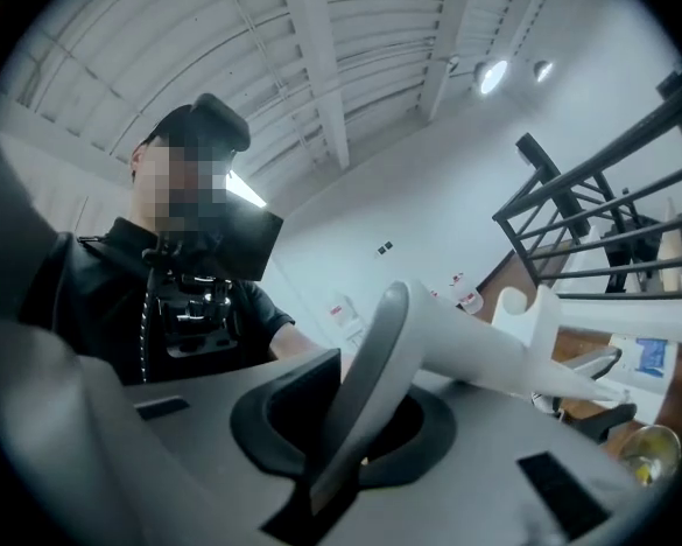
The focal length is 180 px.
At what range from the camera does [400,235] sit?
7.709 ft

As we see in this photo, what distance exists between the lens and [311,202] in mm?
2480

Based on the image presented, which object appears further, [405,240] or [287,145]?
[405,240]

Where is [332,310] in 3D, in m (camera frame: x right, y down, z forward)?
(-0.103, 0.476, 2.175)

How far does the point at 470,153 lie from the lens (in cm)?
219.0

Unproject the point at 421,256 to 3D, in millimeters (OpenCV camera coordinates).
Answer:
(1127, -231, 2310)

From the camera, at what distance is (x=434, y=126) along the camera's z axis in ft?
7.44

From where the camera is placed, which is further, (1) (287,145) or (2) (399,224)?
(2) (399,224)

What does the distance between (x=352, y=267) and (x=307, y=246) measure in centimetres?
71.7

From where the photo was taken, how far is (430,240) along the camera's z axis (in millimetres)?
2296

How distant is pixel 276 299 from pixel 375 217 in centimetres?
179.6

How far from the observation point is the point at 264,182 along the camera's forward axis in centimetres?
213.3

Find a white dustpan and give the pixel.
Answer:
[486,348]

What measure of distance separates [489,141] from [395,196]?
2.35 metres

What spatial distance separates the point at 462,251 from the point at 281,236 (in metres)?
2.68

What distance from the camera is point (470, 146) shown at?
218.7cm

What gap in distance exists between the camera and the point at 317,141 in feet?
6.62
